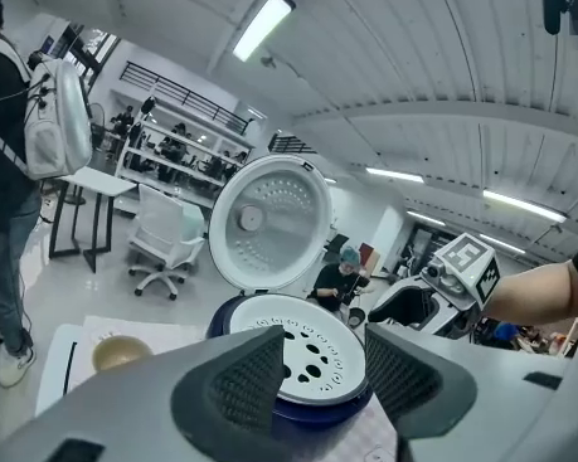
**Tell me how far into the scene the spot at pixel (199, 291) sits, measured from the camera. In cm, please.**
Depth: 188 centimeters.

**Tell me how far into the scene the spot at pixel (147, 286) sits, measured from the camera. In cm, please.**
Maybe 156 centimeters.

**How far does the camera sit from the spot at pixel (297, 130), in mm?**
The camera is 3920 millimeters from the spot at pixel (297, 130).

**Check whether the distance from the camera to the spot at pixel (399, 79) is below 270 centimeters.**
yes

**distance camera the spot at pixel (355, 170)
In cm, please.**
Looks like 451 centimeters.

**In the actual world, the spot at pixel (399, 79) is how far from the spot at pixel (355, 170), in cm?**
My estimate is 301 centimeters.

